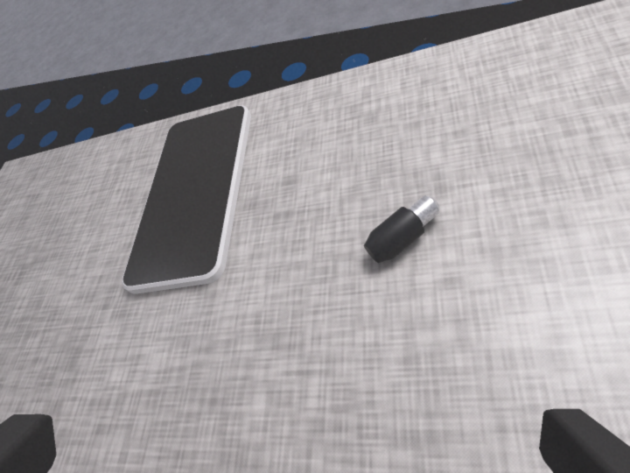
left or right for the phone at (190,204) -> left
How far should the end effector advance along its axis to be level with the phone at (190,204)? -> 20.6 centimeters
Checking: how far is the surface at (544,67) from my camera right now? -> 25.2 centimeters
